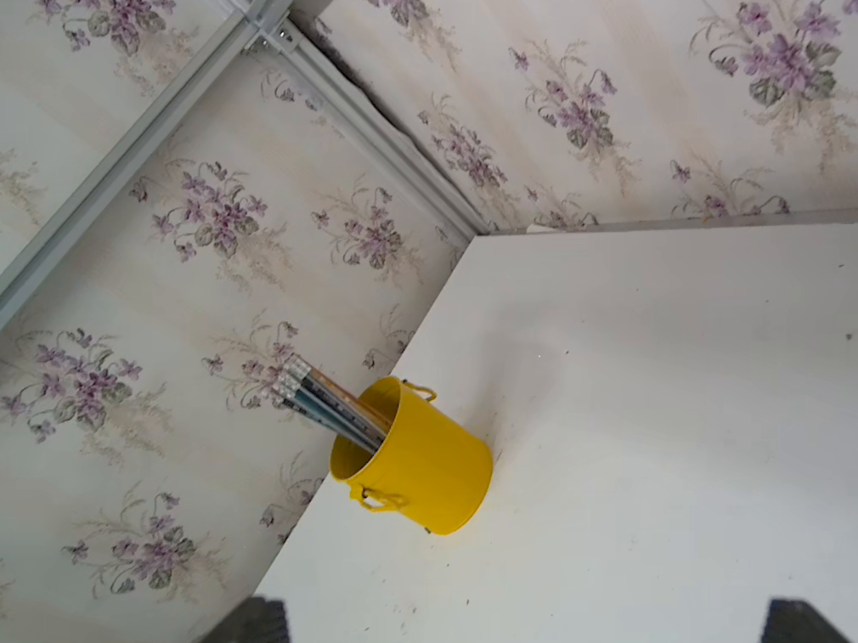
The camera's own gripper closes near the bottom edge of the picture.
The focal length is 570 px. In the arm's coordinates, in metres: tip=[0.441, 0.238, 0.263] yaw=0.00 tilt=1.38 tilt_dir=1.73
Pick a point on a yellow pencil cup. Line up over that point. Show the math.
Yellow pencil cup: pixel (414, 454)
Going straight down, the gripper lands: below the image
Error right in the image ≈ -0.256 m
Error up in the image ≈ 0.247 m
Image right, in the arm's axes = (cos(yaw), sin(yaw)) = (cos(0.00), sin(0.00)) = (1.000, 0.000)
Image up, in the arm's axes = (-sin(yaw), cos(yaw)) = (0.000, 1.000)
Move = error right × image right + error up × image up = -0.256 × (1.000, 0.000) + 0.247 × (0.000, 1.000) = (-0.256, 0.247) m
Target = tip + move = (0.441, 0.238) + (-0.256, 0.247) = (0.185, 0.485) m
Length of the move = √((-0.256)² + 0.247²) = 0.356 m
Lined up already (within 0.02 m)? 0.356 ≥ 0.02, so no
